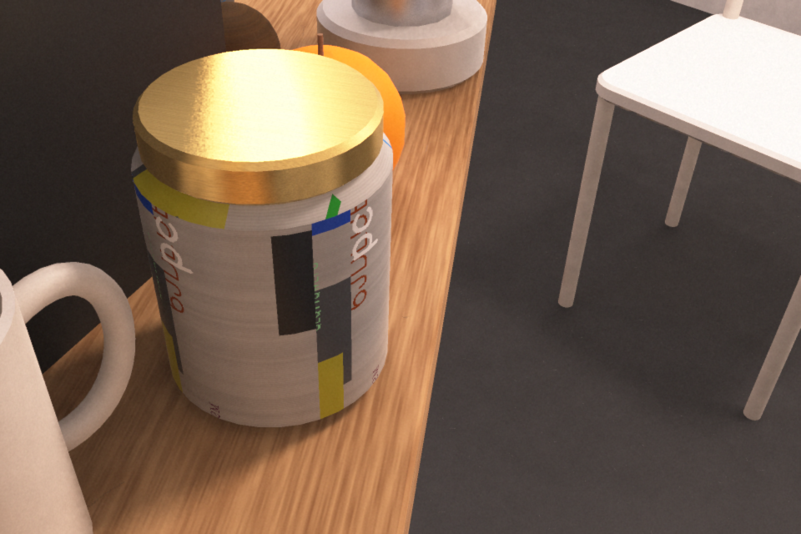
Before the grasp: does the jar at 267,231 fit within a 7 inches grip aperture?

yes

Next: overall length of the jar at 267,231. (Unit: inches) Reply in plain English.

From one end to the other, the jar at 267,231 is roughly 5.2 inches.

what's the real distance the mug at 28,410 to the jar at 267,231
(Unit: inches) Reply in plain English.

The vector from the mug at 28,410 to the jar at 267,231 has a length of 3.1 inches.

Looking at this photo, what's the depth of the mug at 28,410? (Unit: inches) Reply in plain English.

The mug at 28,410 sits 8.5 inches from the camera.

